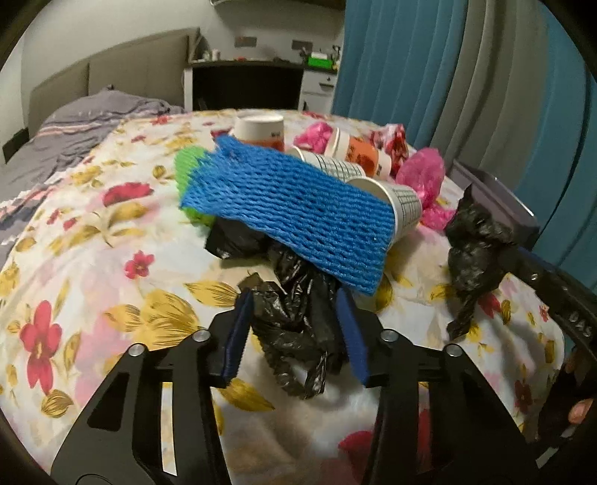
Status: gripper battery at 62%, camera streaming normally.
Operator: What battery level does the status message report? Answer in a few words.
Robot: 62%
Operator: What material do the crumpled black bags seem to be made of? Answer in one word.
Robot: Plastic
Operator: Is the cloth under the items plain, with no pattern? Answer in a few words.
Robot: No, it's floral
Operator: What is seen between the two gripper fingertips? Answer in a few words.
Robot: A crumpled black bag
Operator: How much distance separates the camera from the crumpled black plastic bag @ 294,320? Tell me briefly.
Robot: In this image, the depth of the crumpled black plastic bag @ 294,320 is roughly 11.3 centimeters.
